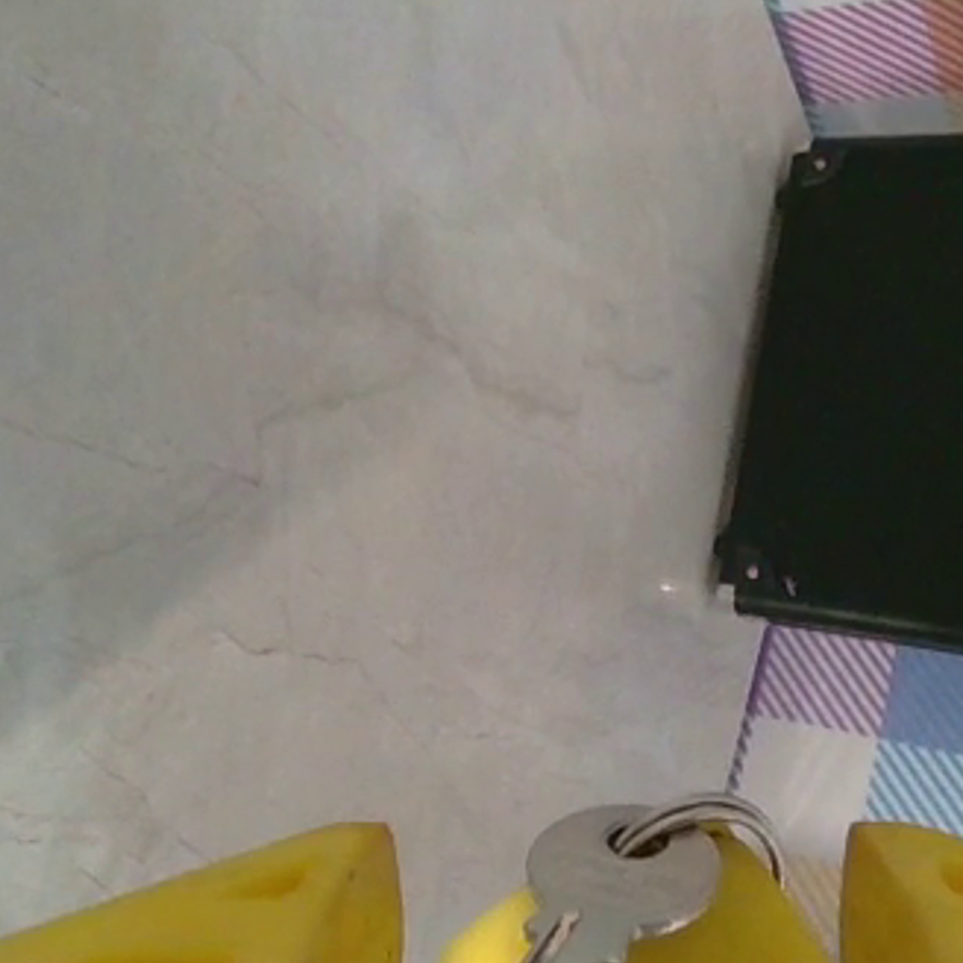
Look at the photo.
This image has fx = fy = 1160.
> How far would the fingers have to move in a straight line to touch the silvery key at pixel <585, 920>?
0.006 metres
